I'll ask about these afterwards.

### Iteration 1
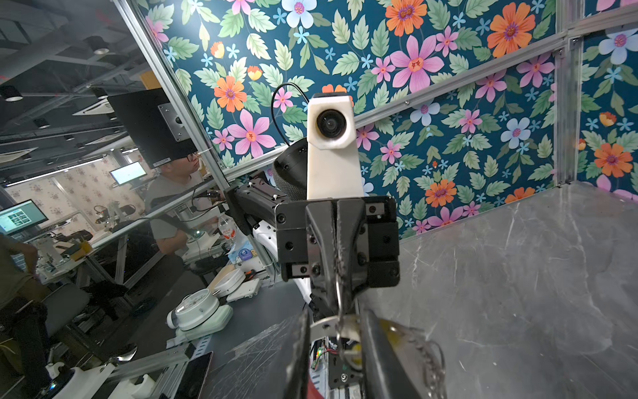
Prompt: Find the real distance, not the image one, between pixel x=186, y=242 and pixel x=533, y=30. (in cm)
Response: about 161.9 cm

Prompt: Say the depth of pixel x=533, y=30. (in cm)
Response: about 59.8 cm


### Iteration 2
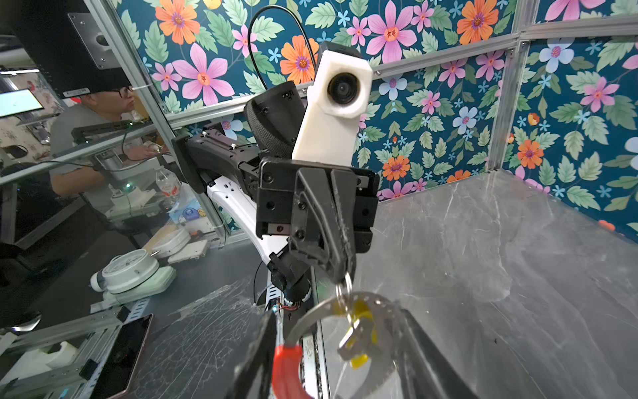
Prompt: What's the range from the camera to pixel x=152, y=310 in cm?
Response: about 58.5 cm

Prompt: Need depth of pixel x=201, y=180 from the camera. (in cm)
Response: about 45.1 cm

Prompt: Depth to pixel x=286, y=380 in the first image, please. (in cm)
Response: about 6.1 cm

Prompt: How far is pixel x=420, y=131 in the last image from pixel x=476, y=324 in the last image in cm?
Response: about 54.4 cm

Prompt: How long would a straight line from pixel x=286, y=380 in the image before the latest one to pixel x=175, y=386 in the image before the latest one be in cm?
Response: about 75.8 cm

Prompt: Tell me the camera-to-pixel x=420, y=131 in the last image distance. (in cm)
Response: about 76.4 cm

